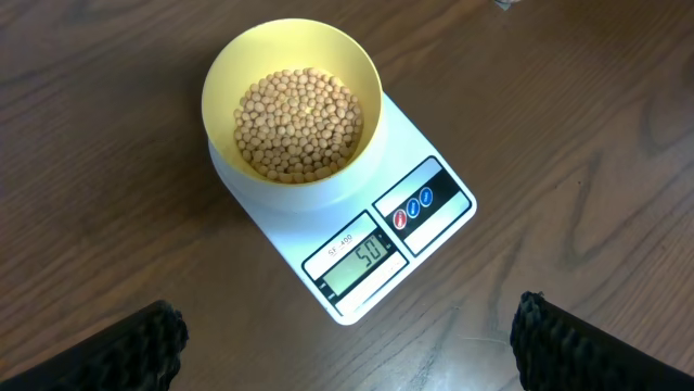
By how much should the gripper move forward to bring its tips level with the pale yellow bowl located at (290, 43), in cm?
About 21.2 cm along the axis.
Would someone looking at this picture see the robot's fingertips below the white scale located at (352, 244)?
Yes.
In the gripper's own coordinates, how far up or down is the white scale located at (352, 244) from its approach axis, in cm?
Move 8.5 cm down.
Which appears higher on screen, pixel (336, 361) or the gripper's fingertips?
The gripper's fingertips are higher in the photo.
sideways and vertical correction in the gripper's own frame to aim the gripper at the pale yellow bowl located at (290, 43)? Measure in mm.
Go 44 mm left and 59 mm up.
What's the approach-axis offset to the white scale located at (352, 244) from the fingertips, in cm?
Something like 16.2 cm.
